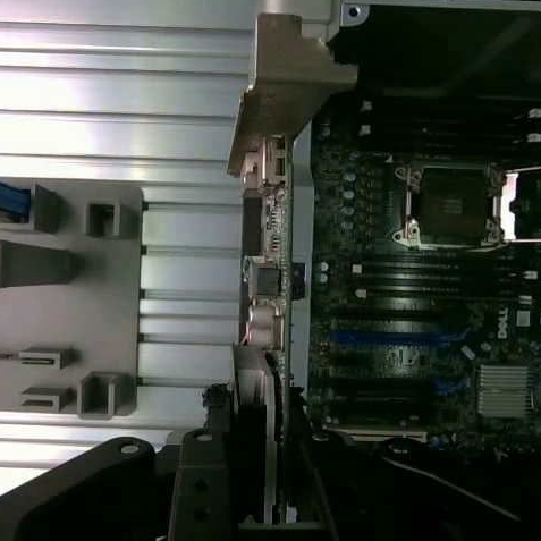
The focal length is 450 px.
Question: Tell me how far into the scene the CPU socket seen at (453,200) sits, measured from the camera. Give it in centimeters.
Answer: 38.1 centimeters

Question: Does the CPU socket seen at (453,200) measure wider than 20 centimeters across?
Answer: no

